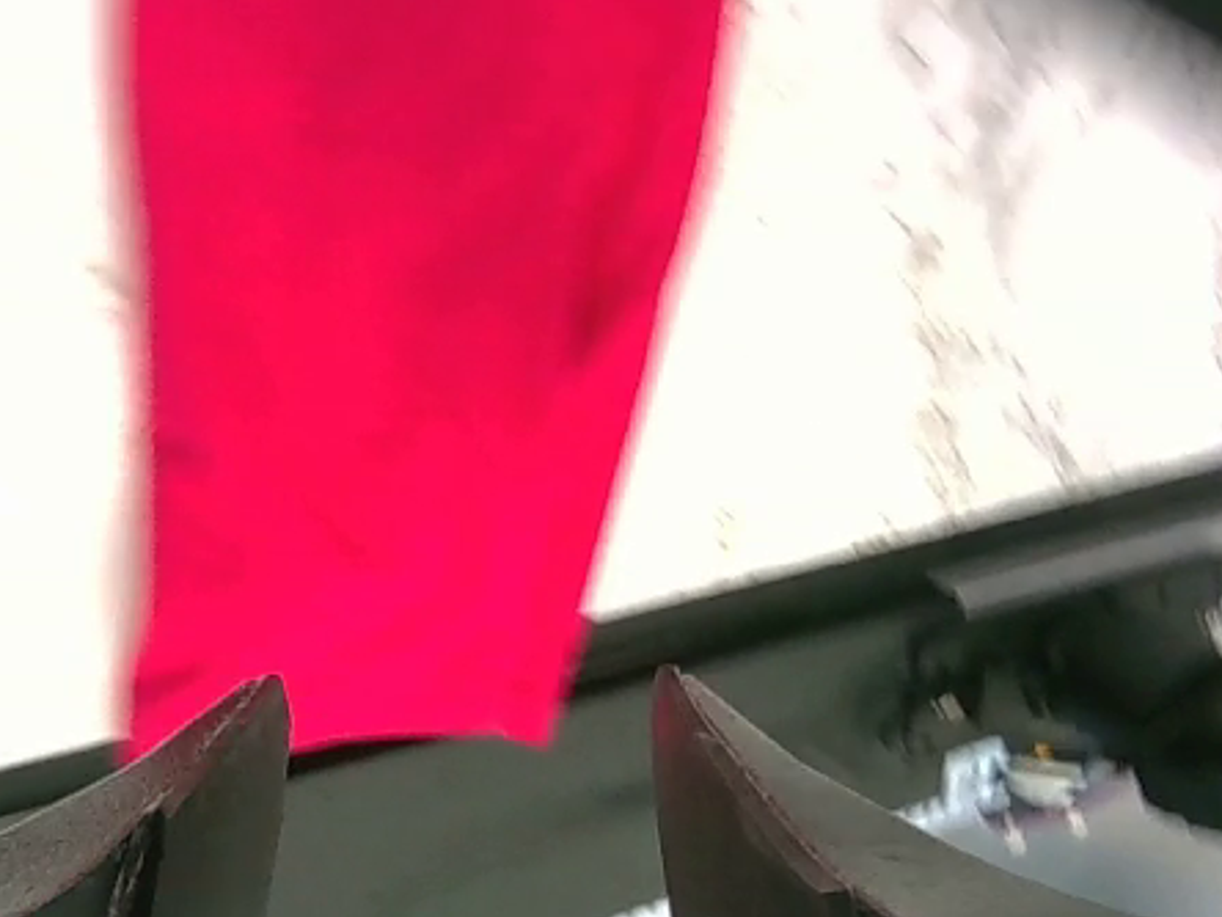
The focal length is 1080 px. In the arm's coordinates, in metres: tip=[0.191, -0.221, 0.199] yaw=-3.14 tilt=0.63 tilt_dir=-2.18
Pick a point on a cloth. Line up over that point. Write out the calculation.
Cloth: pixel (419, 122)
Going straight down, the gripper lands at: (216, 413)
Error right in the image ≈ 0.061 m
Error up in the image ≈ 0.078 m
Image right, in the arm's axes = (cos(yaw), sin(yaw)) = (cos(-3.14), sin(-3.14)) = (-1.000, -0.002)
Image up, in the arm's axes = (-sin(yaw), cos(yaw)) = (0.002, -1.000)
Move = error right × image right + error up × image up = 0.061 × (-1.000, -0.002) + 0.078 × (0.002, -1.000) = (-0.061, -0.078) m
New position = tip + move = (0.191, -0.221) + (-0.061, -0.078) = (0.130, -0.299) m
Distance to move = √((-0.061)² + (-0.078)²) = 0.099 m
Lined up already (within 0.02 m)? 0.099 ≥ 0.02, so no
